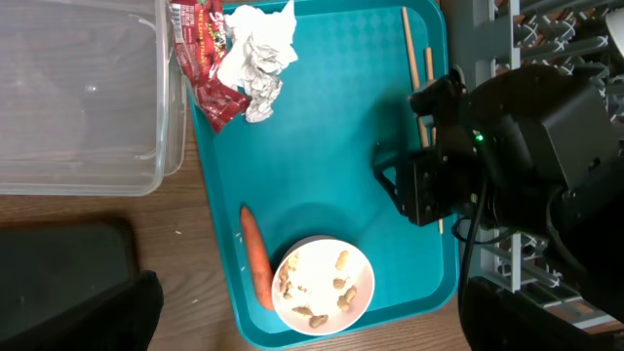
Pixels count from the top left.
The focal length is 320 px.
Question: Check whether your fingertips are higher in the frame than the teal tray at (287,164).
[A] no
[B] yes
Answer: A

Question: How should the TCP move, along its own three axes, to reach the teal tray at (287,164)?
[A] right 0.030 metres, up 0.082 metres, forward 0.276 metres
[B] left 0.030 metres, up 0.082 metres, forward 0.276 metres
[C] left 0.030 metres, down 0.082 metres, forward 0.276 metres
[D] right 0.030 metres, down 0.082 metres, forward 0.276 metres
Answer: C

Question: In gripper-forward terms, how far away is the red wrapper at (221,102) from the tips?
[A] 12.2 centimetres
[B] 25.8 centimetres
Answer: B

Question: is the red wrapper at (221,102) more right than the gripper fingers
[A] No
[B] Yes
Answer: A

